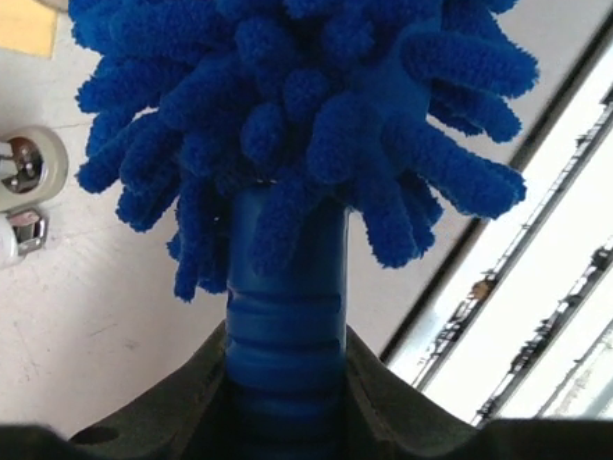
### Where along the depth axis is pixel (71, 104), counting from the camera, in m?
I'd estimate 0.267 m.

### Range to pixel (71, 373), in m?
The camera is 0.277 m from pixel (71, 373).

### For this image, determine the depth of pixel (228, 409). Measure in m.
It's 0.103 m away.

